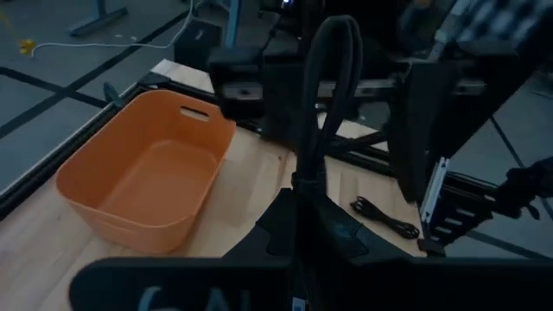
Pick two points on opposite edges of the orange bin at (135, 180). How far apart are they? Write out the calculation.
Actual span ≈ 21.5 cm
Opposite edges: (91, 137), (206, 195)
Apparent span = √((206 - 91)² + (195 - 137)²) = 129 px
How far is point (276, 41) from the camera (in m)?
3.310
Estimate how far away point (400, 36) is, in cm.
17.7
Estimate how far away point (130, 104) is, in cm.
49.0
